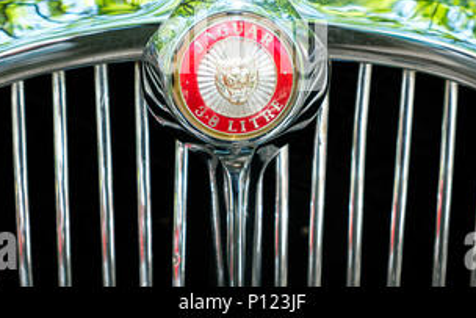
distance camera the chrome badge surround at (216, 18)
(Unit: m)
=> 0.516 m.
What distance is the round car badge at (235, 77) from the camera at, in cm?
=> 51.3 cm.
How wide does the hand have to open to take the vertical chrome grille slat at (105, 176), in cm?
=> 0.6 cm.
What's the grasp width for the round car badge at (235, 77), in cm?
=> 5.9 cm.
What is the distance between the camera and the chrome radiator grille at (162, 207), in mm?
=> 588 mm.
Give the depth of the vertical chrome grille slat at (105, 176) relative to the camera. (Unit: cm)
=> 56.0 cm.
